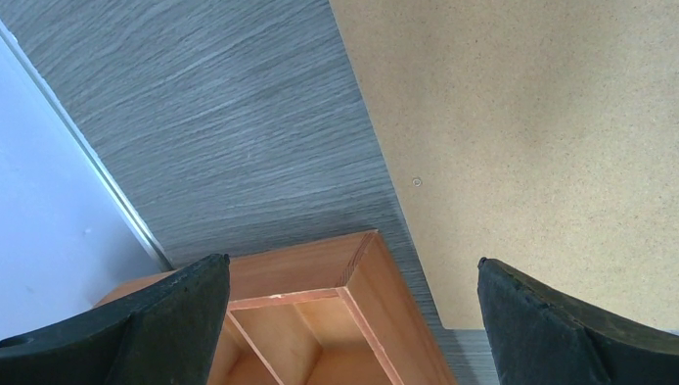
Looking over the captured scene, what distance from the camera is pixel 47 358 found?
0.064 metres

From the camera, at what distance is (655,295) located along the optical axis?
190mm

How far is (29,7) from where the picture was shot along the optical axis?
0.252 meters

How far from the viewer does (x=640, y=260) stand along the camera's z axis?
18.3 cm

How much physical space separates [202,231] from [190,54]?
12.3 centimetres

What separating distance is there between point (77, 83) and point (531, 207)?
271 mm

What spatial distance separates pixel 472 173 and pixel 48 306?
1.057 feet

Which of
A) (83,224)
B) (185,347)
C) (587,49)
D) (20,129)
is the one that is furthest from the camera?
(83,224)

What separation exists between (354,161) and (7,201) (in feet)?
0.874

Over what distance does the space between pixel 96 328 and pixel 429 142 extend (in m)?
0.152

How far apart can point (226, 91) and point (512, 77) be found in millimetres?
142

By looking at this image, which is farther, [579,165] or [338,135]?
[338,135]

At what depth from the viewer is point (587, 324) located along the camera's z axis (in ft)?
0.262

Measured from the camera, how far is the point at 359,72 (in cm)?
19.4

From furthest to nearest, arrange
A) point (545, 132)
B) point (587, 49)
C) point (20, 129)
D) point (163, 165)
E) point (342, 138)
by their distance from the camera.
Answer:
point (20, 129), point (163, 165), point (342, 138), point (545, 132), point (587, 49)

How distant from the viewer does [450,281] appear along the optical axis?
233 millimetres

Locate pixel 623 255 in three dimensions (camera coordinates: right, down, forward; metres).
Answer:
(0.131, 0.029, 0.185)

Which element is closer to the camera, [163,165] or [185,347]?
[185,347]

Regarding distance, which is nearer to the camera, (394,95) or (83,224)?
(394,95)

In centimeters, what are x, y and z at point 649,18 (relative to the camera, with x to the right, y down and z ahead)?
(10.5, -5.9, 14.0)

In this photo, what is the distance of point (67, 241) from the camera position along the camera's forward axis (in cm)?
34.6

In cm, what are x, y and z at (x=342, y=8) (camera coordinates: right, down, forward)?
(0.2, -7.8, 18.3)

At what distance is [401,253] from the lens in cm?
23.8
